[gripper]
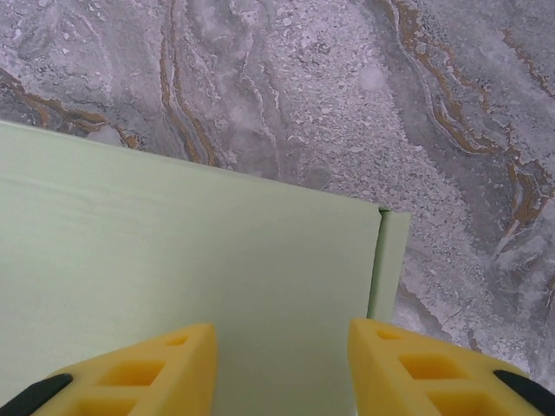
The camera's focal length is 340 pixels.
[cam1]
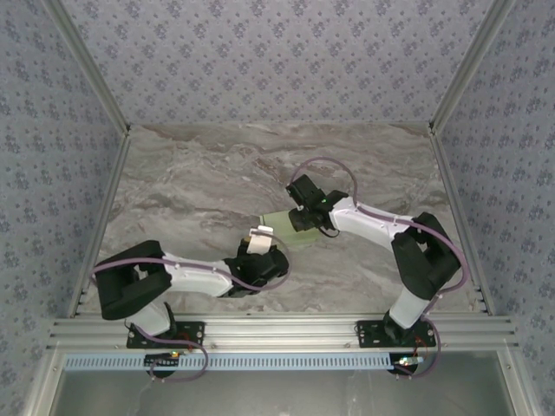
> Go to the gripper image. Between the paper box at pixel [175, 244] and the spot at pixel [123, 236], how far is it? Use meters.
About 0.017 metres
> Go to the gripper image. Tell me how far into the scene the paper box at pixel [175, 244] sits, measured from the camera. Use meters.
About 0.110 metres
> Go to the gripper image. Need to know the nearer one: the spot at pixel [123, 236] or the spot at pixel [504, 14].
The spot at pixel [123, 236]
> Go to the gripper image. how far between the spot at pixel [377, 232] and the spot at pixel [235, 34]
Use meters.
About 0.112 metres
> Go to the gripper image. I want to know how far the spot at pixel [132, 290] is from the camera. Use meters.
About 0.109 metres
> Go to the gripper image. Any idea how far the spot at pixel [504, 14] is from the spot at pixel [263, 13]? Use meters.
About 0.117 metres
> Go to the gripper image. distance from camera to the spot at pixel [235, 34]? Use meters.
About 0.157 metres
